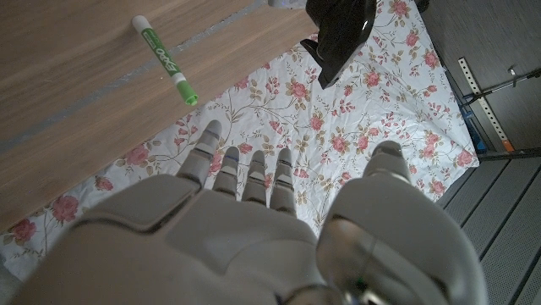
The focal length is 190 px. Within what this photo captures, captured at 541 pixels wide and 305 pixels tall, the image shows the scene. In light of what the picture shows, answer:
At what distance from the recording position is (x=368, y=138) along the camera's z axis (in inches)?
29.44

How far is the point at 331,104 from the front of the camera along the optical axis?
27.96 inches

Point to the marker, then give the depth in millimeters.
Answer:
(165,59), 240 millimeters

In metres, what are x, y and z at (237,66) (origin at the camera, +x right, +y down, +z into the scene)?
(-0.103, -0.239, 0.525)

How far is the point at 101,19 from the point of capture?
215 mm

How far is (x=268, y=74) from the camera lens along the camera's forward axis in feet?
2.147

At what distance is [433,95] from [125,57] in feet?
3.620

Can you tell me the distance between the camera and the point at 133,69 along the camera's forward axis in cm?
30.2

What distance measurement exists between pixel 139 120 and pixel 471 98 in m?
2.397

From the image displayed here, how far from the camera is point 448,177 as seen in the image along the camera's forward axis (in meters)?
0.845

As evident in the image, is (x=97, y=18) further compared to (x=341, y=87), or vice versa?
(x=341, y=87)

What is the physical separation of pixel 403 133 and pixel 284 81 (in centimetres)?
53.7

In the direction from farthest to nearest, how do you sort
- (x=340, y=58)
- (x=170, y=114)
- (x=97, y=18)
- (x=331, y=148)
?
(x=331, y=148) > (x=170, y=114) > (x=97, y=18) > (x=340, y=58)

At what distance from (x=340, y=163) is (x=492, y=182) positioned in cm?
185.2

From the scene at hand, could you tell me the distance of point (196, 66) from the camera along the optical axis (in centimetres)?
40.4

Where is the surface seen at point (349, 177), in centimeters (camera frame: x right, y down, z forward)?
(28.6, 6.4, 71.1)

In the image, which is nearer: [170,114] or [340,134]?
[170,114]

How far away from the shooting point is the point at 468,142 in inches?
34.07
